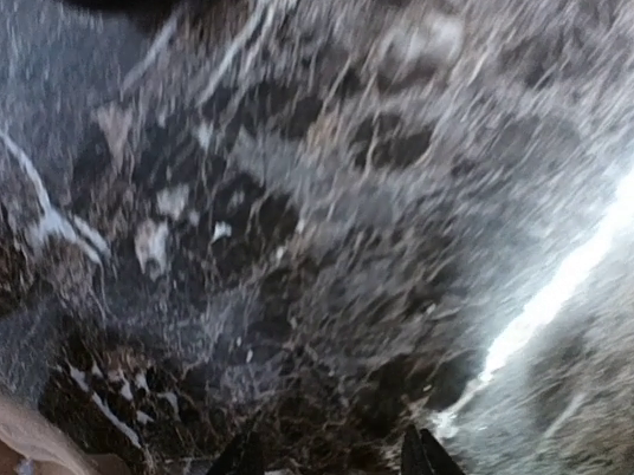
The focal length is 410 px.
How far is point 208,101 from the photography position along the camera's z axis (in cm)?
9.6

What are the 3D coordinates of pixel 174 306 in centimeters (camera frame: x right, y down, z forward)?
(-4.1, 2.0, 11.0)

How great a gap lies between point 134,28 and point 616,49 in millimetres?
128

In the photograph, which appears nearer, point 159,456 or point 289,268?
point 289,268

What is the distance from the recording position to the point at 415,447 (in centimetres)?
8.9

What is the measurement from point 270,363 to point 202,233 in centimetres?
4.0

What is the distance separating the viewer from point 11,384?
13.9 centimetres

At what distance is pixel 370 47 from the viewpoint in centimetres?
8.7

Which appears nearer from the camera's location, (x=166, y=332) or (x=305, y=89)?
(x=305, y=89)

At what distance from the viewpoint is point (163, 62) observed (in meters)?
0.096

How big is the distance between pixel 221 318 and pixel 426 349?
0.182ft

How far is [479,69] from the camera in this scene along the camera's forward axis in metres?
0.083

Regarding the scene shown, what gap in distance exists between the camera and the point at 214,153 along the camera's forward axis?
0.324ft

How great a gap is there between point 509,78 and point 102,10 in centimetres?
11.4

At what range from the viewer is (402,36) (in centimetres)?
8.5

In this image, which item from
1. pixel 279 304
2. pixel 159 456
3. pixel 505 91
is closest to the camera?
pixel 505 91

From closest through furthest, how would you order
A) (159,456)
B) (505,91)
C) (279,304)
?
(505,91)
(279,304)
(159,456)

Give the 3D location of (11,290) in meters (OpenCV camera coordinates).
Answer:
(-0.118, 0.020, 0.125)

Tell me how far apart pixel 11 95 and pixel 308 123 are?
109 mm

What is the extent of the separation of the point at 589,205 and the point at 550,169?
0.014 meters

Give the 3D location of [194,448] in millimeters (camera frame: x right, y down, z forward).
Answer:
(-42, 72, 122)

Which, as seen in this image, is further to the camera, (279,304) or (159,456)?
(159,456)

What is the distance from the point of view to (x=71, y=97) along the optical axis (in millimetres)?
104
